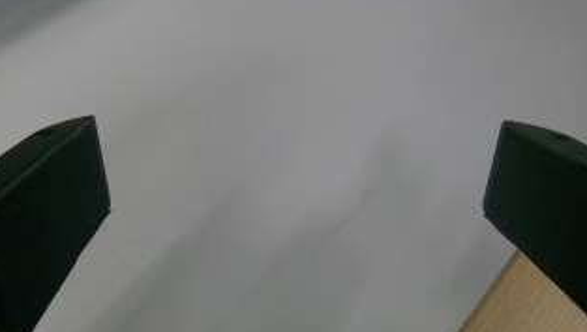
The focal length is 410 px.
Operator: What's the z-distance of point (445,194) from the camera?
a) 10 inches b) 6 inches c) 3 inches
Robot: b) 6 inches
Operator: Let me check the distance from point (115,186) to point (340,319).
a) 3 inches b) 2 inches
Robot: a) 3 inches
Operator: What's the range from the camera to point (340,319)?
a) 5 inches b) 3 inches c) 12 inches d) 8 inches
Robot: a) 5 inches
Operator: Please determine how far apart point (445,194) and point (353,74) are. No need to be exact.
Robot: 2 inches
